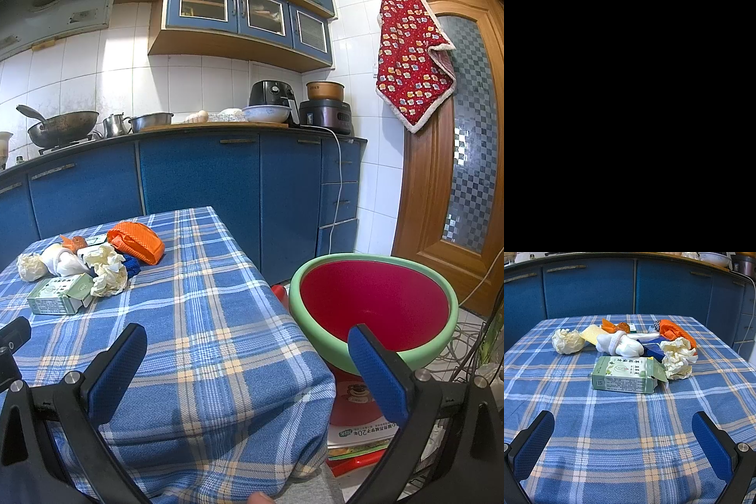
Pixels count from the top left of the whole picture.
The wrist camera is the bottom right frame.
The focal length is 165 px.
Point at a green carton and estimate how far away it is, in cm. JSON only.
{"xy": [627, 375], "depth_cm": 21.9}
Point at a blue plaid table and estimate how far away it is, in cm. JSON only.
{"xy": [623, 438], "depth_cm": 16.4}
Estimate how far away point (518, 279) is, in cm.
47.7
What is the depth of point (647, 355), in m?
0.28
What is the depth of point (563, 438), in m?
0.16
